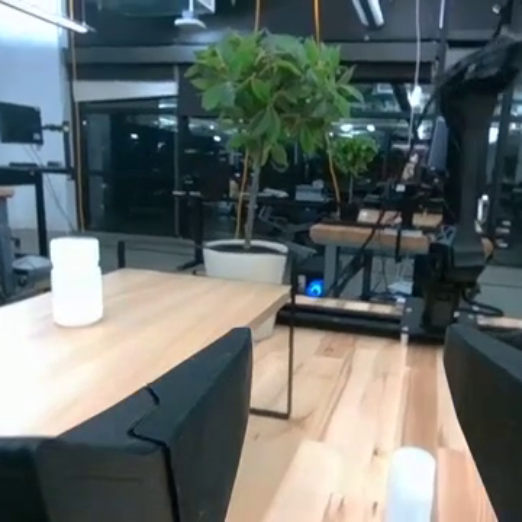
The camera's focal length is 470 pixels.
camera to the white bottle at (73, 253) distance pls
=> Roughly 12.7 in
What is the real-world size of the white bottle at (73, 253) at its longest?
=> Roughly 2.5 in
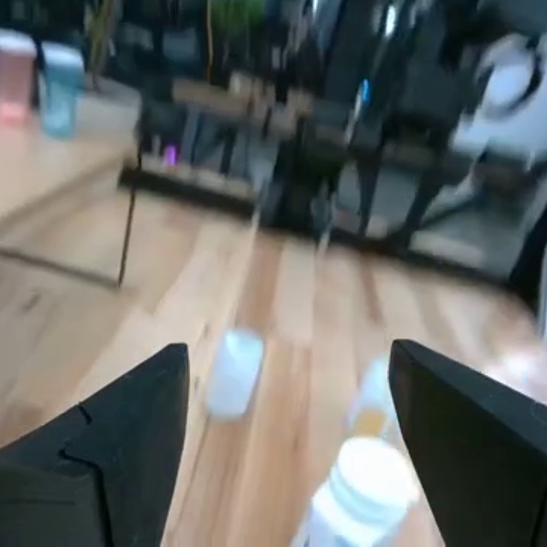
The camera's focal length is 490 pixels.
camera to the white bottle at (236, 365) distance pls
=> Roughly 13.4 in
